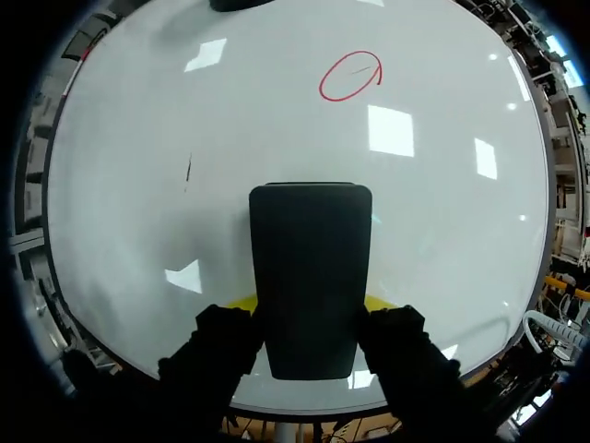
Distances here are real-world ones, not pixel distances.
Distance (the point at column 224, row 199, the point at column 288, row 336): 0.083 metres
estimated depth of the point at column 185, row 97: 0.095 metres
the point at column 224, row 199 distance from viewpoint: 0.105 metres
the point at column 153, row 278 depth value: 0.110 metres
